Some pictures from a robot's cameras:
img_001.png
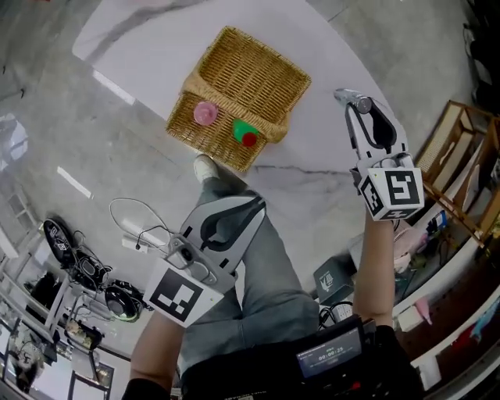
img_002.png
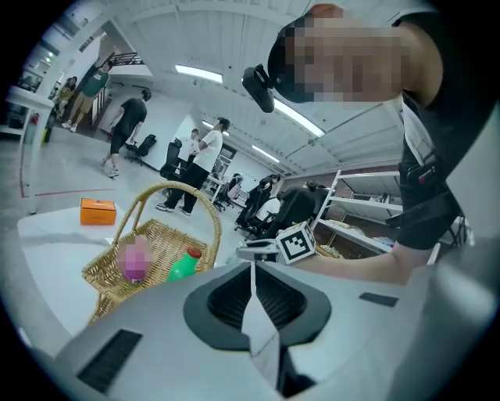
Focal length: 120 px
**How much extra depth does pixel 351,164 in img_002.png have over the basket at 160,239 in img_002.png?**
1.91 m

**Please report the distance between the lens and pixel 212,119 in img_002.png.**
4.13 m

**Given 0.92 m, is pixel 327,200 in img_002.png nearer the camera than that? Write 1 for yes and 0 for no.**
0

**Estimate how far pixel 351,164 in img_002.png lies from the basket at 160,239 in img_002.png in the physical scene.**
3.25 m

